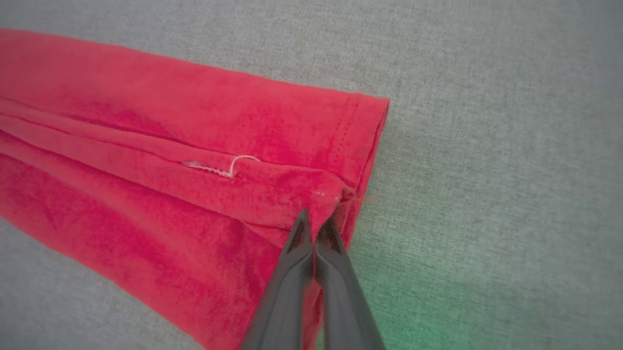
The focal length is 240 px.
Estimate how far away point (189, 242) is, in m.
0.106
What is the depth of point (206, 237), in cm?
10.5
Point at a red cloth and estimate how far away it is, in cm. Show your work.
Location: (118, 112)
Edge pixels: (147, 304), (194, 63)
Apparent size = √((194 − 147)² + (304 − 63)²) = 246 px
True size ≈ 12.3 cm
Depth = focal length × true size / apparent size = 240 × 12.3 / 246 = 12.0 cm
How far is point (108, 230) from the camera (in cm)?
11.2
